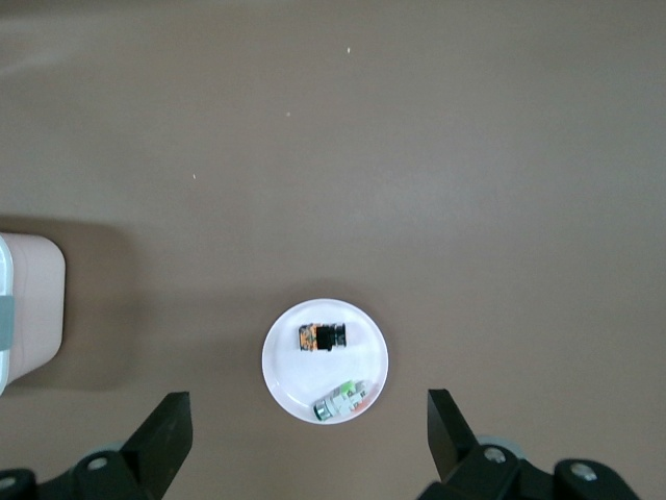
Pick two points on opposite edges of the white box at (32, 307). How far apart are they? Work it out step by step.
Physical span ≈ 18.6 cm
Opposite edges: (32, 235), (32, 370)
Span in pixels = 370 - 235 = 135 px
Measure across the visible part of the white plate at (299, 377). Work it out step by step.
Physical span ≈ 18.4 cm
Opposite edges: (262, 361), (387, 361)
Span in pixels = 387 - 262 = 125 px
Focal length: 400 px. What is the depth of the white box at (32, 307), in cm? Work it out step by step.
Distance from the camera = focal length × physical span / span in pixels = 400 × 18.6 / 135 = 55.1 cm
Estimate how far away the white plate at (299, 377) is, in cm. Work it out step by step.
Distance from the camera = focal length × physical span / span in pixels = 400 × 18.4 / 125 = 58.9 cm
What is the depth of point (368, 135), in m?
0.59
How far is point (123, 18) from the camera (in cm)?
59.5
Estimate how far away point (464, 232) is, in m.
0.59
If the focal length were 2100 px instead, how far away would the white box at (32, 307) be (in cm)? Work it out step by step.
Distance from the camera = focal length × physical span / span in pixels = 2100 × 18.6 / 135 = 289.3 cm
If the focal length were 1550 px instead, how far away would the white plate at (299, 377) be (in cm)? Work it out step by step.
Distance from the camera = focal length × physical span / span in pixels = 1550 × 18.4 / 125 = 228.2 cm
